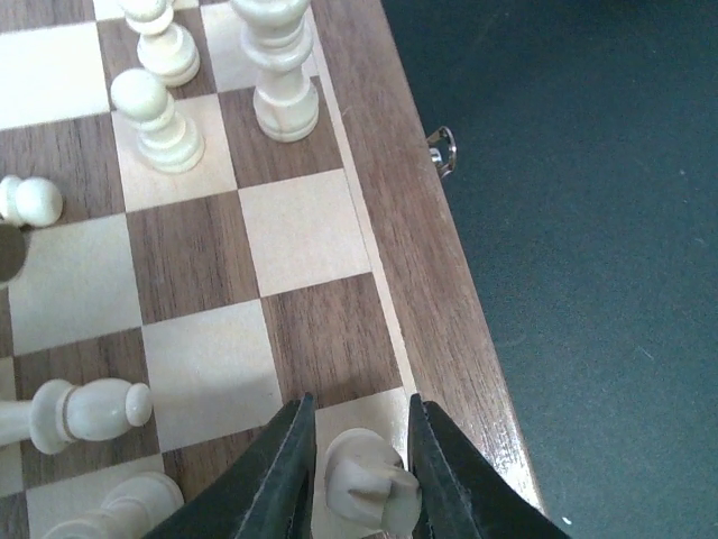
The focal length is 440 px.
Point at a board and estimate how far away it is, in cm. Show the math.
Pixel: (215, 285)
Edges: (24, 269), (381, 269)
Span in pixels = 381 - 24 = 357 px
Physical span: about 9.0 cm
Distance from the camera = focal length * physical span / span in pixels = 440 * 9.0 / 357 = 11.1 cm
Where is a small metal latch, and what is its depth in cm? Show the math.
Pixel: (442, 137)
Edges: (436, 130), (450, 172)
Span in pixels = sqrt((450 - 436)^2 + (172 - 130)^2) = 44 px
Physical span: about 1.3 cm
Distance from the camera = focal length * physical span / span in pixels = 440 * 1.3 / 44 = 13.0 cm
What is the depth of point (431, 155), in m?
0.127
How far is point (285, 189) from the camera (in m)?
0.120
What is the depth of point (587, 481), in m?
0.132
